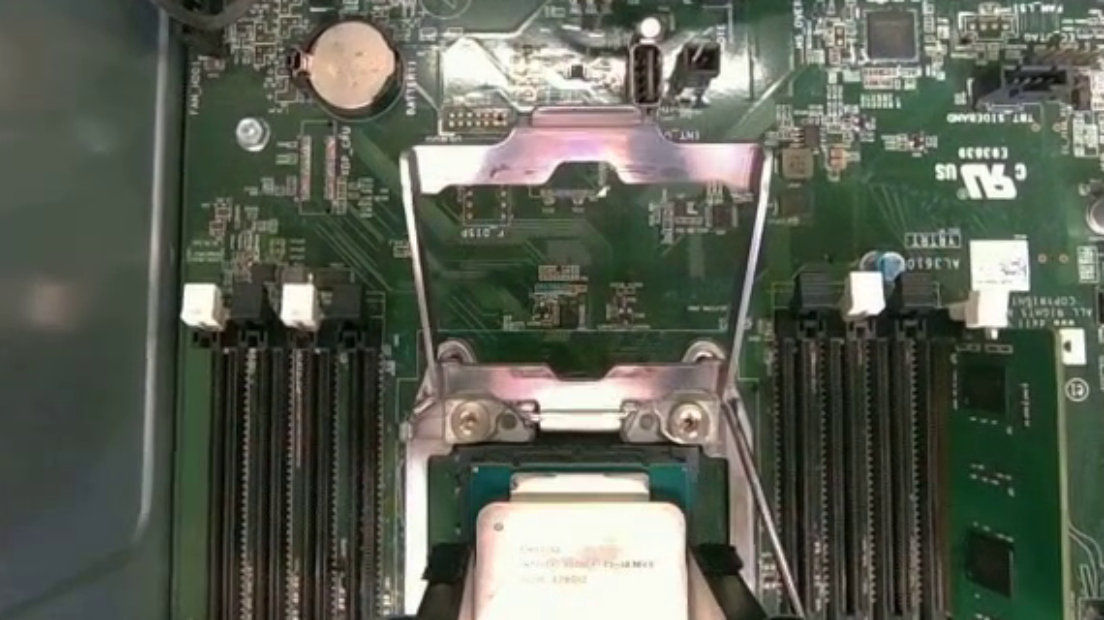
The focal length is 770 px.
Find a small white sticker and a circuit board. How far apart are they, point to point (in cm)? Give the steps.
Small white sticker: at (998, 260), depth ≈ 17.0 cm
Circuit board: at (948, 115), depth ≈ 17.3 cm
Difference in the image plane ≈ 3.4 cm
Depth difference = 17.3 − 17.0 = 0.3 cm
Distance = √(difference in the image plane² + depth difference²) = √(3.4² + 0.3²) = 3.4 cm
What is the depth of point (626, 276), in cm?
17.2
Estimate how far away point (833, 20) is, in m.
0.17
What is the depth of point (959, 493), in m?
0.16
